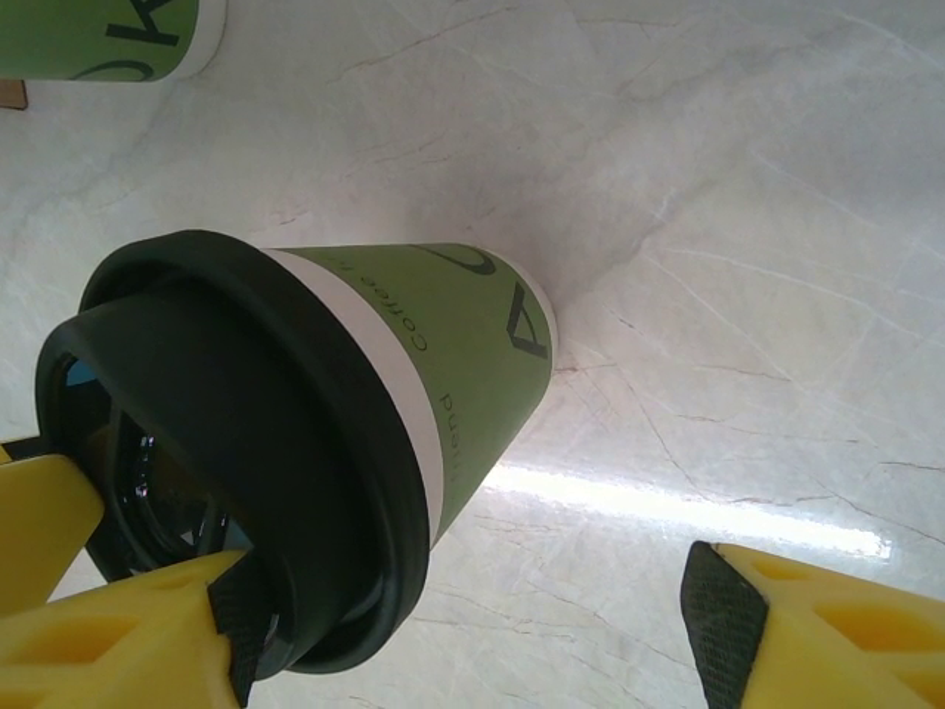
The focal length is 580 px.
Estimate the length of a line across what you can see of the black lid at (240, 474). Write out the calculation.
Real size: about 8.3 cm
Endpoints: (146, 240), (320, 670)
Size in the image = sqrt((320 - 146)^2 + (670 - 240)^2) = 464 px
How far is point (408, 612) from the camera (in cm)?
10.1
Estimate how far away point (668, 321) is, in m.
0.172
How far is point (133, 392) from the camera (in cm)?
7.9
